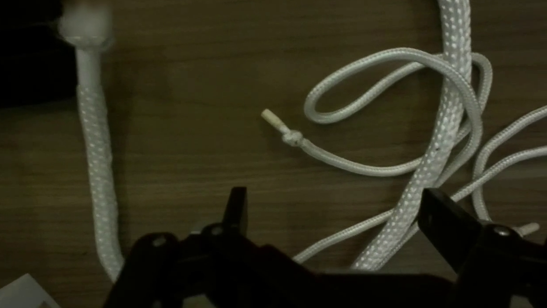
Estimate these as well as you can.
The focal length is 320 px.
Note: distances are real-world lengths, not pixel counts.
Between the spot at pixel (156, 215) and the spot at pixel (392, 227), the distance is 162 mm.
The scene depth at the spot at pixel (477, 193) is 226 mm.
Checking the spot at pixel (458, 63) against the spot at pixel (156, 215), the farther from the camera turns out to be the spot at pixel (156, 215).
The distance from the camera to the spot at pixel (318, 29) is 191 mm.
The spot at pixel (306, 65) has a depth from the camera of 198 mm.
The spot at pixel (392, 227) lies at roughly 218 mm from the camera.
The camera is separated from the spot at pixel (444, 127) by 193 mm.
